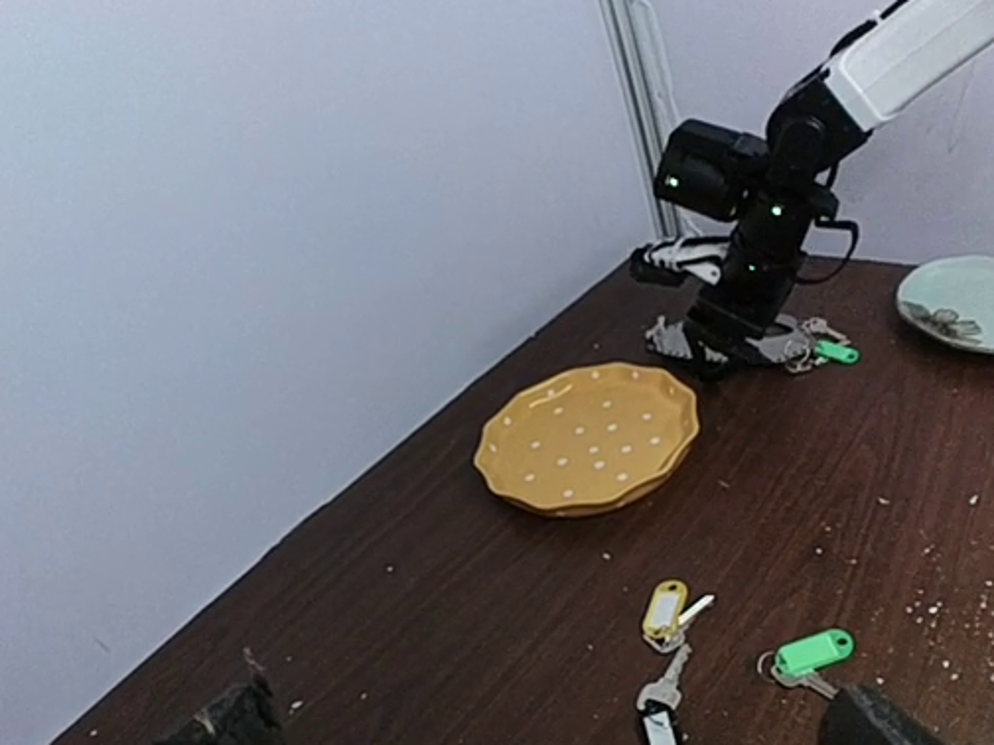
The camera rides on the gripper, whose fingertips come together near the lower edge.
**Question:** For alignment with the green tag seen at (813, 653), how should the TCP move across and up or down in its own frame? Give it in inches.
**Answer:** right: 6.0 inches; down: 7.8 inches

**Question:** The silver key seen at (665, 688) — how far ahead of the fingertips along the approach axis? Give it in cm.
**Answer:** 19.3 centimetres

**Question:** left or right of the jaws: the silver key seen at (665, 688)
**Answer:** right

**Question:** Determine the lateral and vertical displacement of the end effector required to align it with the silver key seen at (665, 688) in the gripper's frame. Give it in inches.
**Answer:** right: 2.6 inches; down: 8.9 inches

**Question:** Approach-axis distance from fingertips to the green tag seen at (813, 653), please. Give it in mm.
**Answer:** 191 millimetres

